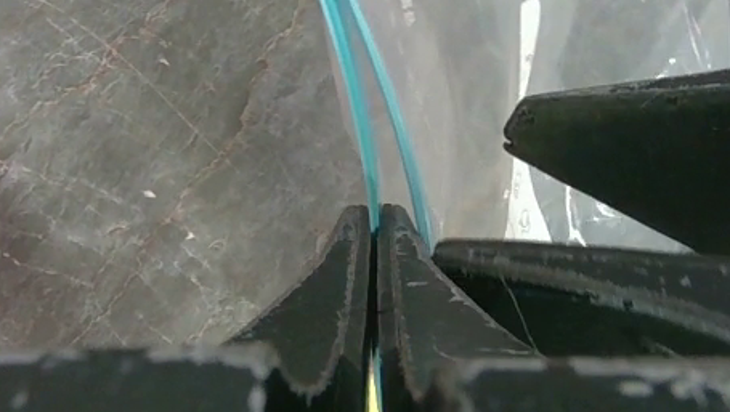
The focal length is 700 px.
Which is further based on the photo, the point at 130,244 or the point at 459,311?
the point at 130,244

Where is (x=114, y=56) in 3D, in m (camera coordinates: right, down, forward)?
(-0.106, -0.063, 0.291)

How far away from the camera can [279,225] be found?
0.312 meters

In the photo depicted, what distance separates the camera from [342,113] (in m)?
0.324

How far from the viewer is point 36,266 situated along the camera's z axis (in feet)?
0.914

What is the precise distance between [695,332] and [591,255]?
0.020m

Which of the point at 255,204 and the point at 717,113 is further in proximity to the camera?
the point at 255,204

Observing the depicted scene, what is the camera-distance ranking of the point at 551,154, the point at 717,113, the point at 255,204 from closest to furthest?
the point at 717,113 < the point at 551,154 < the point at 255,204

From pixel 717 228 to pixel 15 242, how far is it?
250mm

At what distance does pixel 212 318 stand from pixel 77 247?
6.2 cm

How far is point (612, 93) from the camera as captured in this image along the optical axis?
0.420 ft

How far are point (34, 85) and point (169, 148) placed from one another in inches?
2.30

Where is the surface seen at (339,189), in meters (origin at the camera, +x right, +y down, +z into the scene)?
(-0.012, -0.008, 0.322)

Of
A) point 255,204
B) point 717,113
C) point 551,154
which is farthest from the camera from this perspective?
point 255,204

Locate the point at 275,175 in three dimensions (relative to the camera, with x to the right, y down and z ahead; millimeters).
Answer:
(-40, -14, 312)

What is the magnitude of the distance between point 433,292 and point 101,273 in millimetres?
221

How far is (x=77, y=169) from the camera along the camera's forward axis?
285mm

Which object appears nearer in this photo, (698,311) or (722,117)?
(698,311)

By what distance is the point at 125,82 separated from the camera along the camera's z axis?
0.292 m

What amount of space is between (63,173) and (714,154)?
0.804 feet

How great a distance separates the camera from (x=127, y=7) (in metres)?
0.293

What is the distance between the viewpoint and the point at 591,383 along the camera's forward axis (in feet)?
0.110

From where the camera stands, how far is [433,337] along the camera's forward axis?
0.271ft
